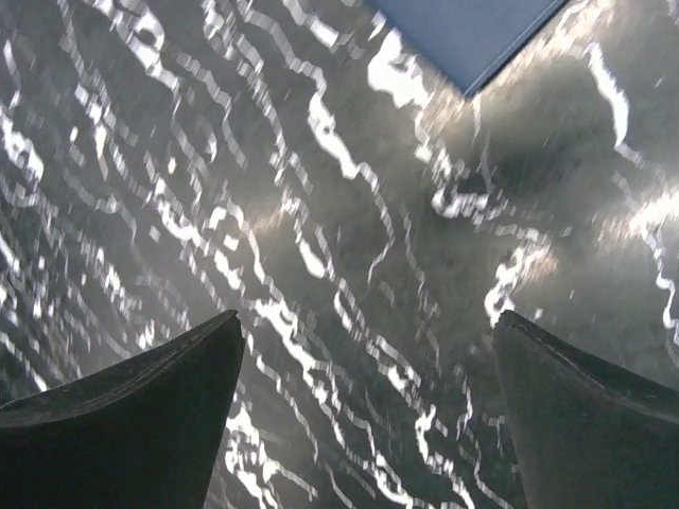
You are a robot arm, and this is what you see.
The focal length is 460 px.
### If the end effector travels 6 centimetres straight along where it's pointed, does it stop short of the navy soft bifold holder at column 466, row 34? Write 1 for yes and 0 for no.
1

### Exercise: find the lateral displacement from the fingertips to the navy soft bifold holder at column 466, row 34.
Right 5.2 centimetres

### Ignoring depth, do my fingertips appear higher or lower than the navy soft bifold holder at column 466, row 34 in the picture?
Lower

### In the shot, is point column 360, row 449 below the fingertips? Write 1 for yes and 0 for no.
1

